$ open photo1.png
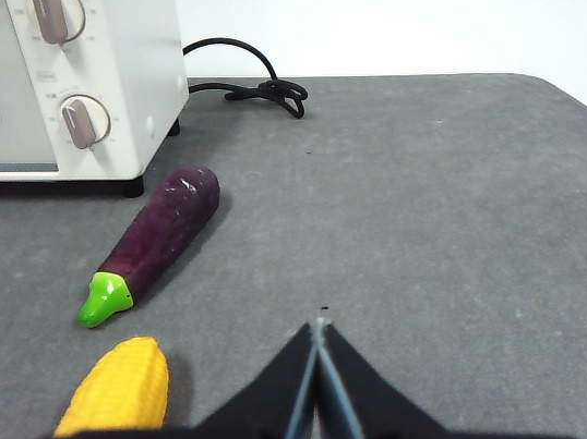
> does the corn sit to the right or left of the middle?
left
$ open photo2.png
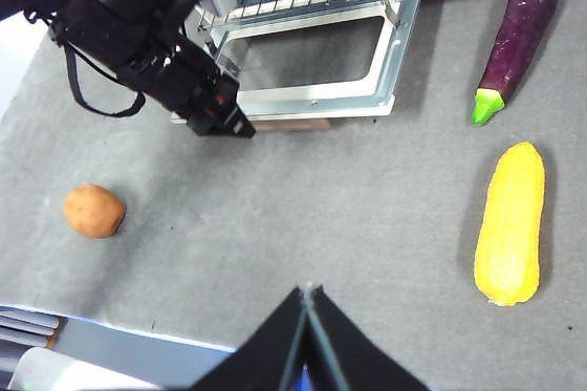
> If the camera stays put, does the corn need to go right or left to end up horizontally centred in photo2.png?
left
